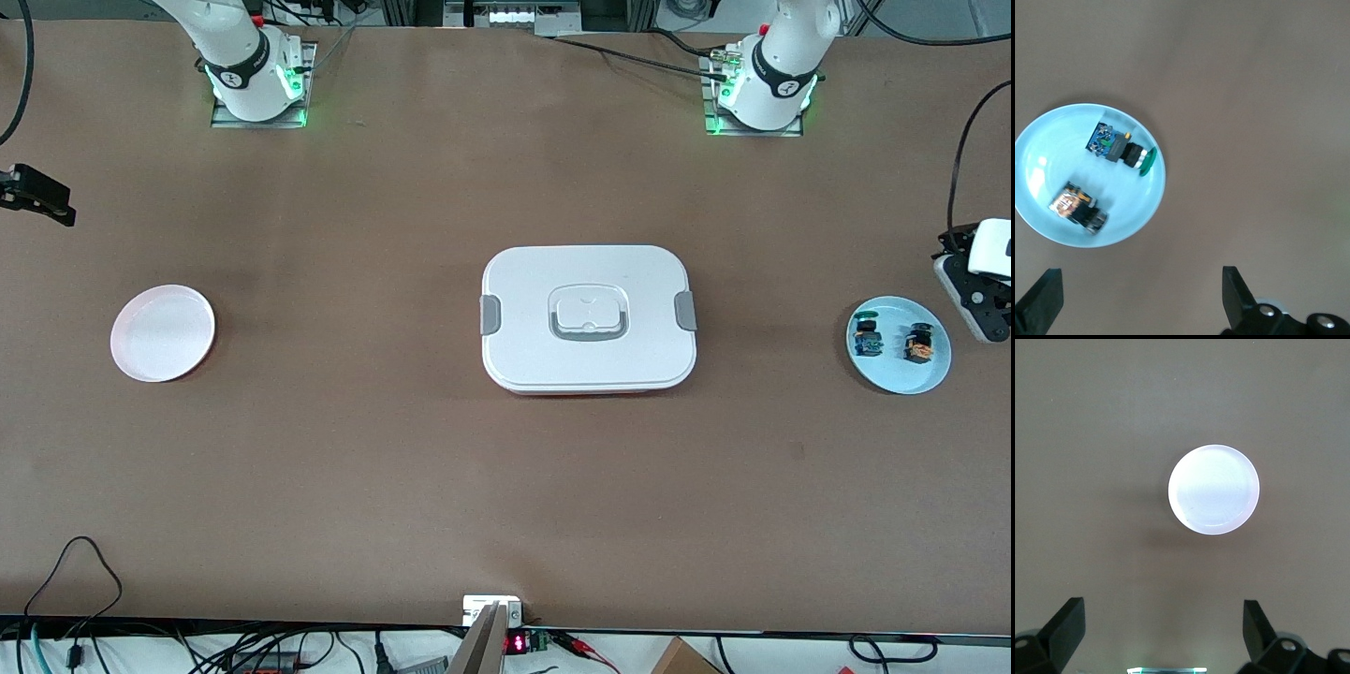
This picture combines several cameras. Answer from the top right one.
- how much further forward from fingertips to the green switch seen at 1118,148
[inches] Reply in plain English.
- In the pointing direction, the distance still to close between the jaws and the green switch seen at 1118,148 is 6.0 in.
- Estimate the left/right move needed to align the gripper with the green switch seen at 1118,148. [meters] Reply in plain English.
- The arm's lateral step to align the jaws with the green switch seen at 1118,148 is 0.038 m to the left.
